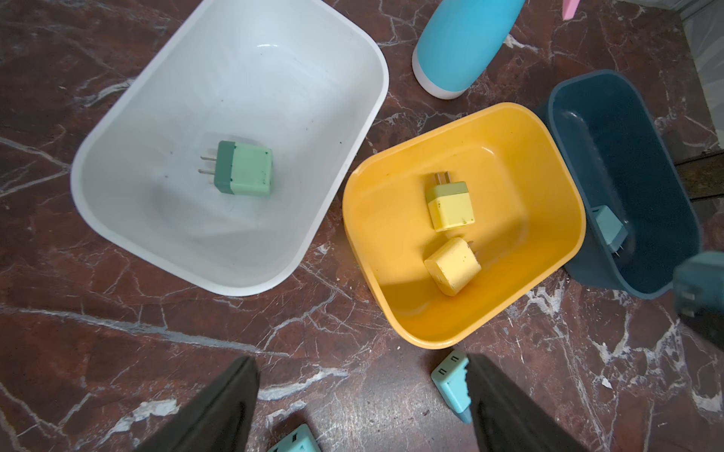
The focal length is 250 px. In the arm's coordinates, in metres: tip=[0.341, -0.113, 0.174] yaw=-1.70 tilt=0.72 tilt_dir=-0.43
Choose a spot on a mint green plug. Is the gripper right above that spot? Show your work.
Mint green plug: pixel (244, 168)
Where the gripper would land: (319, 315)
Gap right in the image ≈ -0.073 m
Gap up in the image ≈ 0.123 m
Image right, in the arm's axes = (cos(yaw), sin(yaw)) = (cos(-1.70), sin(-1.70)) = (-0.129, -0.992)
Image up, in the arm's axes = (-sin(yaw), cos(yaw)) = (0.992, -0.129)
Move = gap right × image right + gap up × image up = -0.073 × (-0.129, -0.992) + 0.123 × (0.992, -0.129) = (0.131, 0.057) m
New position = tip + move = (0.341, -0.113) + (0.131, 0.057) = (0.472, -0.056) m
Length of the move = √(0.131² + 0.057²) = 0.143 m
Lined up (within 0.02 m)? 0.143 ≥ 0.02, so no
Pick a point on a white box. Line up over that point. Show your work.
White box: pixel (129, 204)
Where the gripper would land: (319, 315)
Gap right in the image ≈ -0.154 m
Gap up in the image ≈ 0.086 m
Image right, in the arm's axes = (cos(yaw), sin(yaw)) = (cos(-1.70), sin(-1.70)) = (-0.129, -0.992)
Image up, in the arm's axes = (-sin(yaw), cos(yaw)) = (0.992, -0.129)
Move = gap right × image right + gap up × image up = -0.154 × (-0.129, -0.992) + 0.086 × (0.992, -0.129) = (0.105, 0.142) m
New position = tip + move = (0.341, -0.113) + (0.105, 0.142) = (0.446, 0.029) m
Length of the move = √(0.105² + 0.142²) = 0.177 m
Lined up before the move (within 0.02 m)? 0.177 ≥ 0.02, so no
